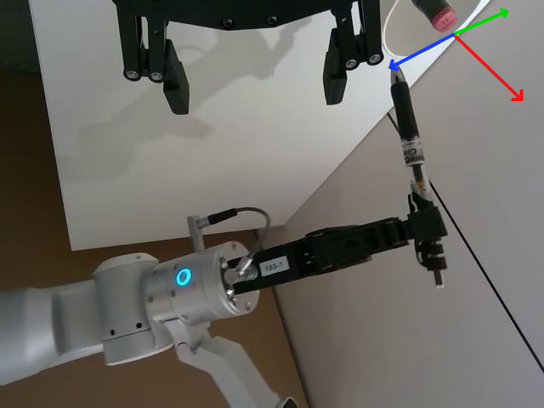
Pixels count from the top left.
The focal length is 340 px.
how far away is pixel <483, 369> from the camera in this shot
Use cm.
Approximately 46.6 cm.
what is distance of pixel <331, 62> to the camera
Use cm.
Looks like 15.8 cm.
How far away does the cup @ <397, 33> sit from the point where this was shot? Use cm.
It's roughly 30.1 cm from the lens.
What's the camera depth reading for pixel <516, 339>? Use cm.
It's 43.1 cm away.
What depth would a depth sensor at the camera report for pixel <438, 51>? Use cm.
The depth is 47.8 cm.
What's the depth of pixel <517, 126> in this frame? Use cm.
The camera is 41.6 cm from pixel <517, 126>.
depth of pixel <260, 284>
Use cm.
The depth is 23.6 cm.
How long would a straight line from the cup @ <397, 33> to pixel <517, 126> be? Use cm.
I'd say 23.2 cm.
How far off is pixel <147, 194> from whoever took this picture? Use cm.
That's 59.9 cm.
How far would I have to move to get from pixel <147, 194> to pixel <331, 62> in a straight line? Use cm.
I'd say 50.9 cm.
